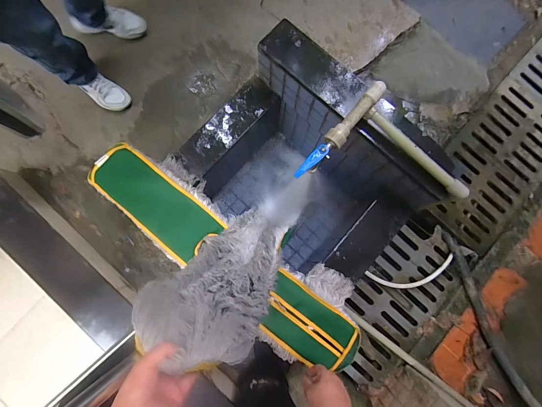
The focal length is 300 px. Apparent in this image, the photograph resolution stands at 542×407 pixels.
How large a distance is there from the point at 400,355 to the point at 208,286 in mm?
958

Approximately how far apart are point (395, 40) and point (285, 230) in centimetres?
95.7

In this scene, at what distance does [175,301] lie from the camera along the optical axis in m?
0.48

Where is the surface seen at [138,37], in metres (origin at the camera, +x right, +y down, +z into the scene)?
(-0.536, -0.670, 1.224)

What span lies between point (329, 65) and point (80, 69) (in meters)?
0.83

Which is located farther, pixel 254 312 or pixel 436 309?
pixel 436 309

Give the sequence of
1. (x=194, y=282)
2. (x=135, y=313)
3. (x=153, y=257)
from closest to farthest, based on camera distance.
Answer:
(x=135, y=313) < (x=194, y=282) < (x=153, y=257)

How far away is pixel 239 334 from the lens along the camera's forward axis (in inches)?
18.36

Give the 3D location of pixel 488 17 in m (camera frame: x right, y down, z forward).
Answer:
(0.921, -0.786, 1.283)

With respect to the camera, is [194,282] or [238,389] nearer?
[194,282]

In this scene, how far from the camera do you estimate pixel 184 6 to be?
1262 mm

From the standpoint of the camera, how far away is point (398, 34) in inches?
48.64

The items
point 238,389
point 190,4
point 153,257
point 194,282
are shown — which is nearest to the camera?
point 194,282

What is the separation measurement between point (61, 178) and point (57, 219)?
173mm

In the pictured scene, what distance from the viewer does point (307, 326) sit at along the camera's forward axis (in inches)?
31.42

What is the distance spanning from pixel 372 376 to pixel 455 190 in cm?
81.7

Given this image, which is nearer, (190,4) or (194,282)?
(194,282)

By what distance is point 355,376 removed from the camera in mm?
1141

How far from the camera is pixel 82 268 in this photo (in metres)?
1.08

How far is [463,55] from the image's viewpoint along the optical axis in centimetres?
129.8

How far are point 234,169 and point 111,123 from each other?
1.712ft

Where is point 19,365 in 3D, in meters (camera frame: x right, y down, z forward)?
(-0.782, 0.502, 0.942)

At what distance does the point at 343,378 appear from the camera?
1141mm
